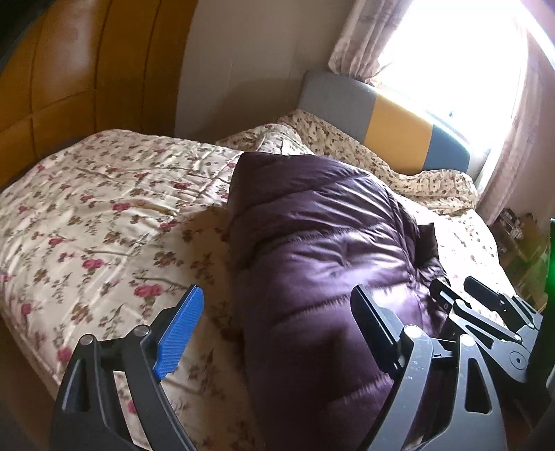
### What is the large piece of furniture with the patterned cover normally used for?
Sleeping or resting

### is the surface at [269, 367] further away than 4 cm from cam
Yes.

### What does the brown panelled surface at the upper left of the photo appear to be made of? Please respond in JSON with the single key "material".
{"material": "wood"}

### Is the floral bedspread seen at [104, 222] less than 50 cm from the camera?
Yes.

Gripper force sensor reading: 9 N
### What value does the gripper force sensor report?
The gripper force sensor reports 9 N.

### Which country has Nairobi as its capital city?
Nairobi is the capital city of Kenya.

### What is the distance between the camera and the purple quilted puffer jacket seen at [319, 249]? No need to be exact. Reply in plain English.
Measured from the camera, the purple quilted puffer jacket seen at [319, 249] is 16 cm away.

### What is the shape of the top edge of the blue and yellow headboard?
Curved, like an arch

